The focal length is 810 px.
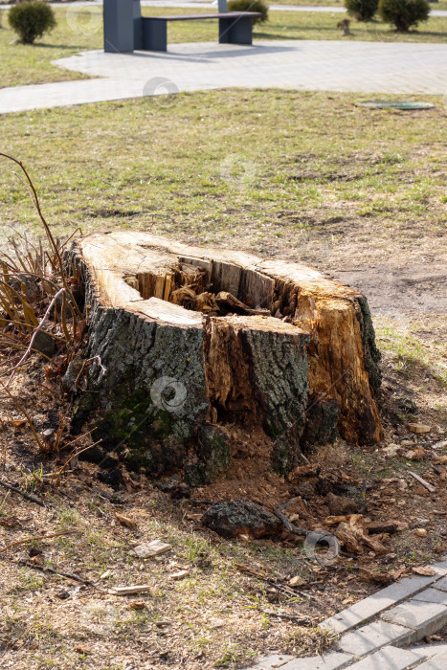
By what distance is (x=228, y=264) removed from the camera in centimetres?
432

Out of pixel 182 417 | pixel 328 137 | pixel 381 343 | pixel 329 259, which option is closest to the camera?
pixel 182 417

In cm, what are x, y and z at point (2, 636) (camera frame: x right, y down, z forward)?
(-72, 98, 263)

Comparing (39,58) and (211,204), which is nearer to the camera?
(211,204)

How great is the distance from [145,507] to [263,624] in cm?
83

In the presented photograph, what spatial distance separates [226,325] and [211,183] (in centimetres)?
560

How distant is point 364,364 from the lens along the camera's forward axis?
160 inches

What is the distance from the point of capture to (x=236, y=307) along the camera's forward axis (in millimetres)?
4230

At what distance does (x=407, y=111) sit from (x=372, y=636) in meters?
11.2

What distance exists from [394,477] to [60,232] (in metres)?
4.34

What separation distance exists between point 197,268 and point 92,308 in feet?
2.24

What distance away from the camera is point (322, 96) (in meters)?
13.9

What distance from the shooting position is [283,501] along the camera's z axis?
3523 mm

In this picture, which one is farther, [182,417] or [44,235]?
[44,235]

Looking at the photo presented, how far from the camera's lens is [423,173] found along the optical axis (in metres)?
9.46

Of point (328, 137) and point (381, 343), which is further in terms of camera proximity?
point (328, 137)

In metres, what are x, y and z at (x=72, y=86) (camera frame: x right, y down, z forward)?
(-2.73, -4.48, 14.63)

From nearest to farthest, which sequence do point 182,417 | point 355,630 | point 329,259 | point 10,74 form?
point 355,630
point 182,417
point 329,259
point 10,74

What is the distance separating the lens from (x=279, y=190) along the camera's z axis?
874cm

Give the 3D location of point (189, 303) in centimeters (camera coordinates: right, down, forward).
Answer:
(-18, -16, 421)

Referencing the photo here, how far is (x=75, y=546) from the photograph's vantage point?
10.2 feet

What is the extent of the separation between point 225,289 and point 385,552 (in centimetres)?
171

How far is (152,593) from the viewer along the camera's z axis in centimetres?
289
